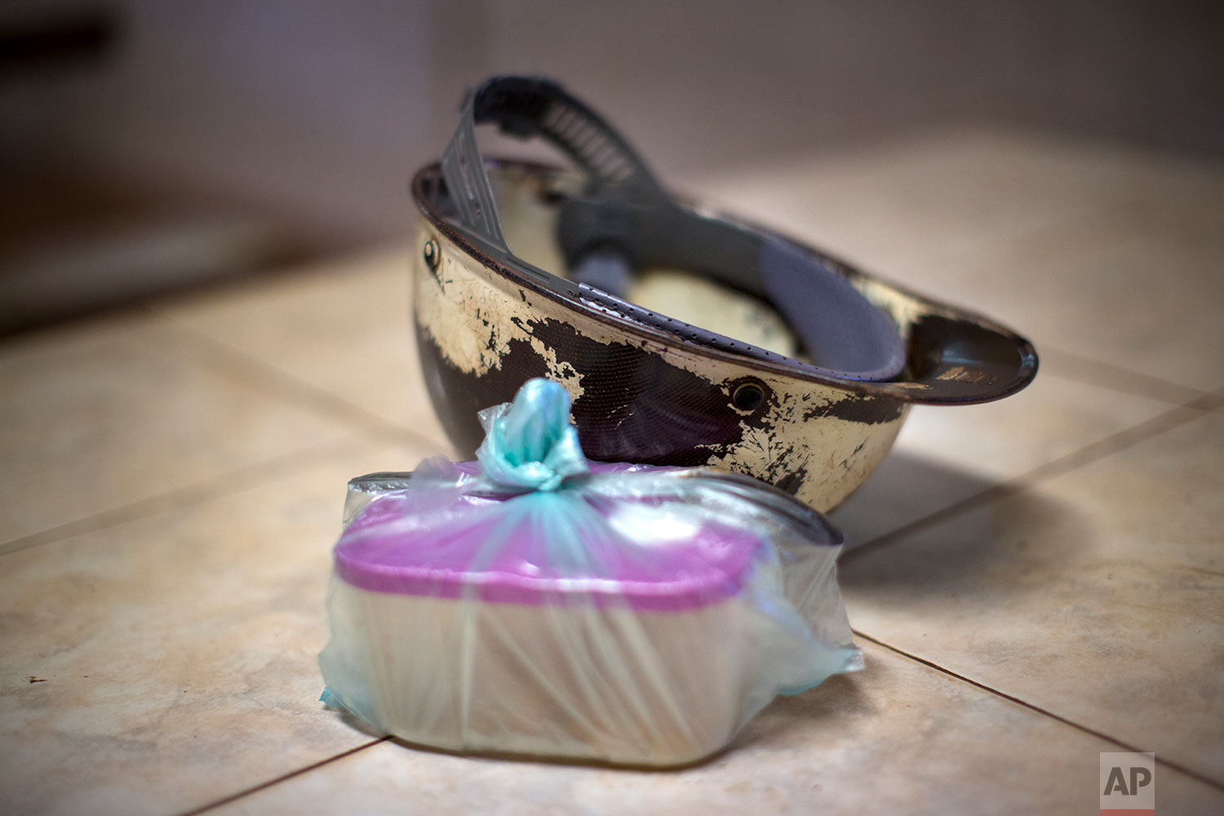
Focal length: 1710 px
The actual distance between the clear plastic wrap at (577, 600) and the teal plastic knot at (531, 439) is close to 0.07 meters.
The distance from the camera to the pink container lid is 0.63 meters.
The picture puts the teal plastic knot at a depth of 0.66 meters.
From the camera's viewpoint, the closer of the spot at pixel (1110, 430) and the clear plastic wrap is the clear plastic wrap.
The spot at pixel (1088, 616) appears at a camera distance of 0.75 meters.
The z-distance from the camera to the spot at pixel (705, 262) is 0.91 meters.
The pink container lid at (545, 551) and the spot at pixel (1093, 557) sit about 0.31 meters from each other.
